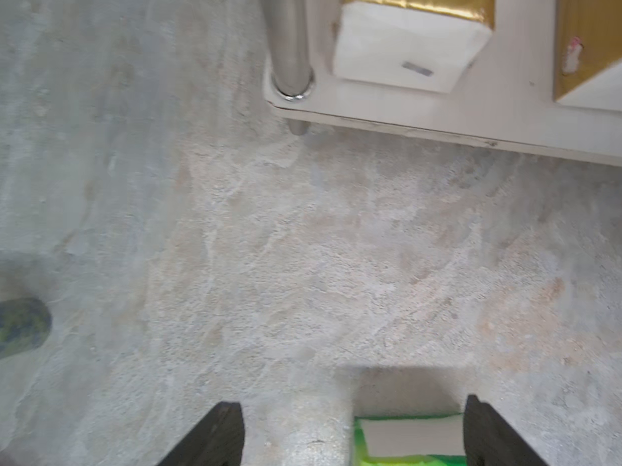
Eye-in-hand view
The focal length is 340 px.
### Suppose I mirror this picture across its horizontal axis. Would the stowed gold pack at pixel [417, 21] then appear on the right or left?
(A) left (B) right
B

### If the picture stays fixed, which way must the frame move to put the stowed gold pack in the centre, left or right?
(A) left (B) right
B

